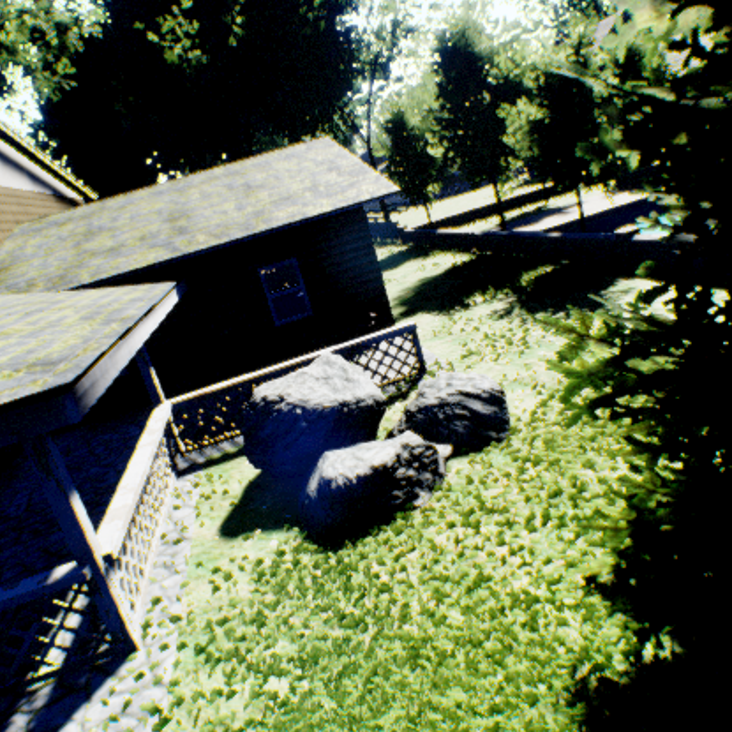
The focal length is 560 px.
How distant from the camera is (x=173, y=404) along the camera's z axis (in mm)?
10156

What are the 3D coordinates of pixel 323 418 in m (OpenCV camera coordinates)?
(-0.59, 0.71, 7.73)

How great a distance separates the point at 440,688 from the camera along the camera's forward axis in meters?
4.42

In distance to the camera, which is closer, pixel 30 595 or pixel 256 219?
pixel 30 595

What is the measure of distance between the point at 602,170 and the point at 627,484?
15.2 metres

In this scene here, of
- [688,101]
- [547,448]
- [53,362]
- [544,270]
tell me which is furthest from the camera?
[544,270]

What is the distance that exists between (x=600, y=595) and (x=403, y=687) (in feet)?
5.99

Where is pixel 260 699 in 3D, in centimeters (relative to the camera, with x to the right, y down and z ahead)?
(-88, 276, 479)

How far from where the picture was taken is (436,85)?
830 inches

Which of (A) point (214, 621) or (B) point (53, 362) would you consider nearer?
(B) point (53, 362)

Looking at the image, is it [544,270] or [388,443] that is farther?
[544,270]

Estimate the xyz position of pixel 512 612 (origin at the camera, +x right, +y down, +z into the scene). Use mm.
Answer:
(1241, 2095, 4985)

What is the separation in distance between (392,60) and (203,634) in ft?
170

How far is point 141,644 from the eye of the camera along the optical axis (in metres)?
5.88

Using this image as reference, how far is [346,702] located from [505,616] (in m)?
1.50

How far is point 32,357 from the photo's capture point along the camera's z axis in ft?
17.9

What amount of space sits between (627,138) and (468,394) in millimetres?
4691

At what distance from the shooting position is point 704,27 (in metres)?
4.68

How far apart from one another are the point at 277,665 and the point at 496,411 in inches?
174

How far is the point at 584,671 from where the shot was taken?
4.35m

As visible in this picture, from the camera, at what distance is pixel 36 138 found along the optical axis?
59.7m

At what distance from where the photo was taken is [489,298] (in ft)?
50.7

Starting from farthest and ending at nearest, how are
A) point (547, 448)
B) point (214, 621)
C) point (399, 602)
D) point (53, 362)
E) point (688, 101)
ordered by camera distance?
point (547, 448)
point (214, 621)
point (399, 602)
point (53, 362)
point (688, 101)
